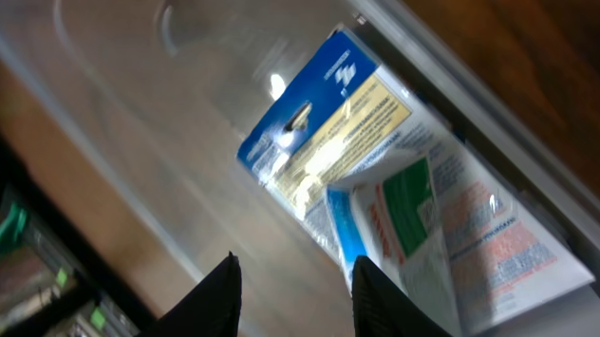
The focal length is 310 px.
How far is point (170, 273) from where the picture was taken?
Around 30.7 centimetres
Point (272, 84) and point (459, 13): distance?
Around 11.3 centimetres
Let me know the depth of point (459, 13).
Around 15.5 centimetres
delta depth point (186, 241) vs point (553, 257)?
Around 14.2 centimetres
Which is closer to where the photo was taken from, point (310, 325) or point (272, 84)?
Point (272, 84)
